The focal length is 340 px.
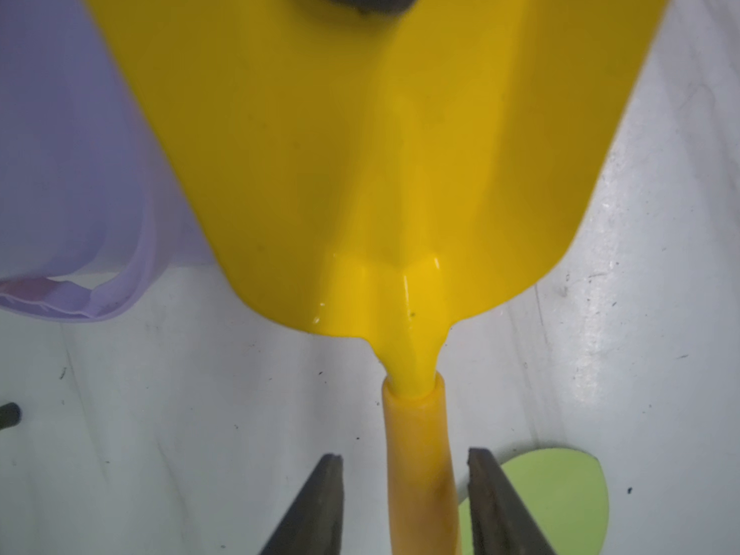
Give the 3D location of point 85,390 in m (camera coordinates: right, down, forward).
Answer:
(-0.195, 0.072, 0.241)

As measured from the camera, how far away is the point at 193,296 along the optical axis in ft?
0.74

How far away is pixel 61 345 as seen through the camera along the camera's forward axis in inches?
9.61

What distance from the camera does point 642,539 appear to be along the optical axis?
0.590ft

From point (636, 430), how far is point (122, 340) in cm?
32.3

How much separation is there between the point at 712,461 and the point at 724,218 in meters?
0.12

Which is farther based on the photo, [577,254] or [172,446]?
[172,446]

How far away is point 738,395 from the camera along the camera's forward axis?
6.75 inches

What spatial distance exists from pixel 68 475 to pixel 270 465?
149mm

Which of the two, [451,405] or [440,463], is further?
[451,405]

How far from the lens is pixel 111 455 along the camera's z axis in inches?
9.36

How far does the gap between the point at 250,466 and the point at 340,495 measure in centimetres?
15.7

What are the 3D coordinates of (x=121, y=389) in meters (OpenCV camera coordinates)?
(-0.167, 0.071, 0.236)

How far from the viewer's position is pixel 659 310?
178 mm

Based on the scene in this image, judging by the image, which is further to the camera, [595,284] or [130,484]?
[130,484]

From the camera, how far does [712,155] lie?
0.567 ft

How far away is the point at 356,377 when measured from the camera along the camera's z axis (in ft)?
0.68
